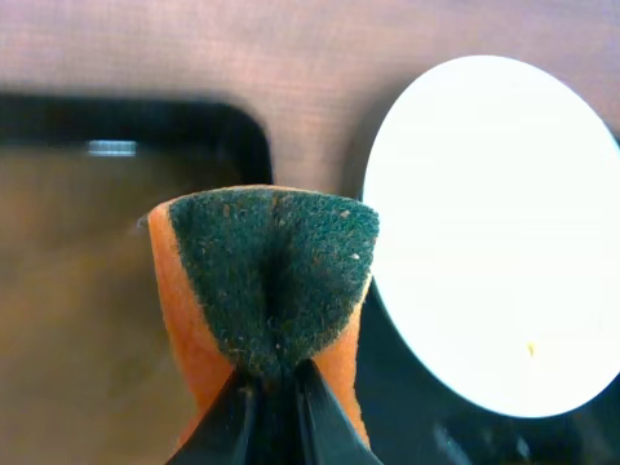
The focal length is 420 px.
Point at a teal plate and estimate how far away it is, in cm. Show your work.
Location: (504, 234)
Opposite edges: (486, 56), (532, 416)
Size in the image = √((532 - 486)² + (416 - 56)²) = 363 px
Actual size ≈ 19.4 cm
Distance from the camera = focal length × actual size / size in the image = 420 × 19.4 / 363 = 22.4 cm
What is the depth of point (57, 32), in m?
0.234
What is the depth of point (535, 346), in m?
0.227
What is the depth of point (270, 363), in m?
0.083
